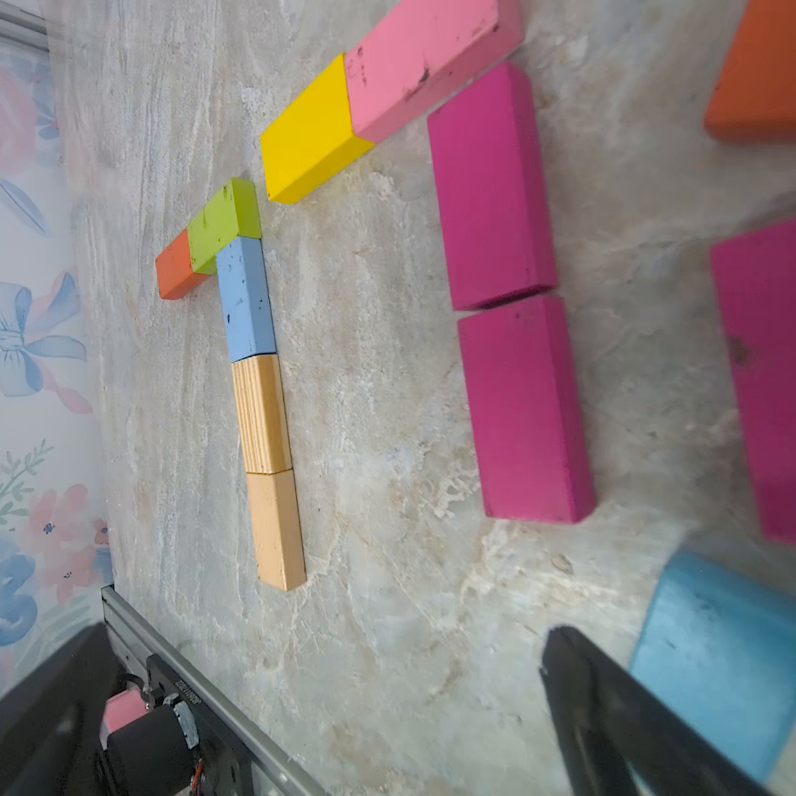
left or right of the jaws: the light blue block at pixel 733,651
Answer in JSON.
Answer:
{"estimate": "right"}
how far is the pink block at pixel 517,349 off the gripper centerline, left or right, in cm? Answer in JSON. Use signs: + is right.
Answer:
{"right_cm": 5.2}
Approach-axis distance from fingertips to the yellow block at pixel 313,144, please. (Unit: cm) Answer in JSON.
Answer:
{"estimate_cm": 15.5}
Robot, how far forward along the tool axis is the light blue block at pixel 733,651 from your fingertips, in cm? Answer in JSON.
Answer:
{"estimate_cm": 0.5}
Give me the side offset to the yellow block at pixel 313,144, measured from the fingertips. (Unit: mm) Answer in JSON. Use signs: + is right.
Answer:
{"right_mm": -12}
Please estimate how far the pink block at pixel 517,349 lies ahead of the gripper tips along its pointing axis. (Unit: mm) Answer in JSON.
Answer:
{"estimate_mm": 62}
